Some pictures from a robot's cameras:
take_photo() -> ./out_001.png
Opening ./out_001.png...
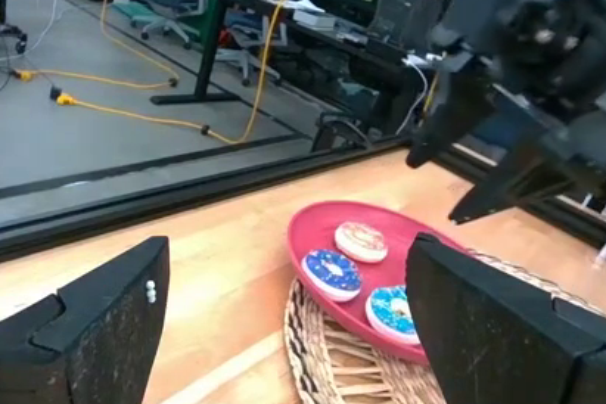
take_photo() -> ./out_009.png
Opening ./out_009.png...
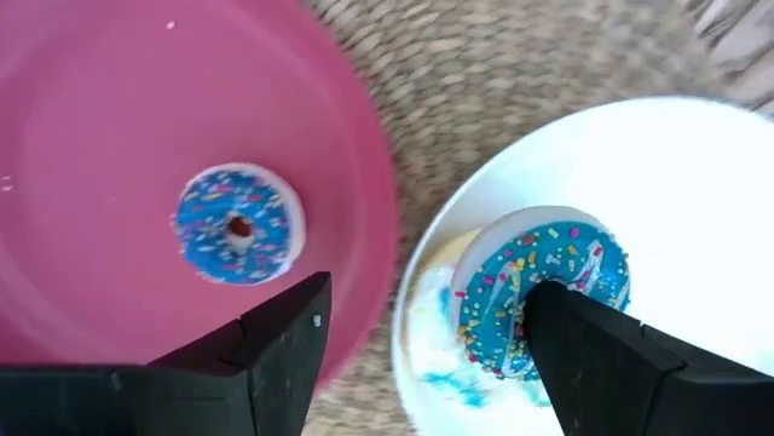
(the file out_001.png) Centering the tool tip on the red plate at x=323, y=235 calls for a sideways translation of 6 centimetres to the right.
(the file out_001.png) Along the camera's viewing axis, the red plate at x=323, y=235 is 44 centimetres out.
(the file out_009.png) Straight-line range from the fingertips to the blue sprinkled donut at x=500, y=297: 2 centimetres.
